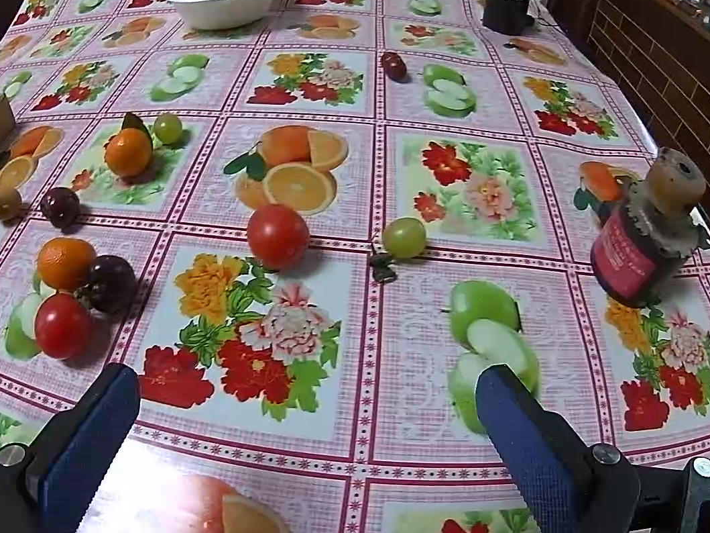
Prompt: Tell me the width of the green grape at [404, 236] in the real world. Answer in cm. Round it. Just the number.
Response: 2

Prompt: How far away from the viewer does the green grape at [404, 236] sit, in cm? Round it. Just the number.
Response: 21

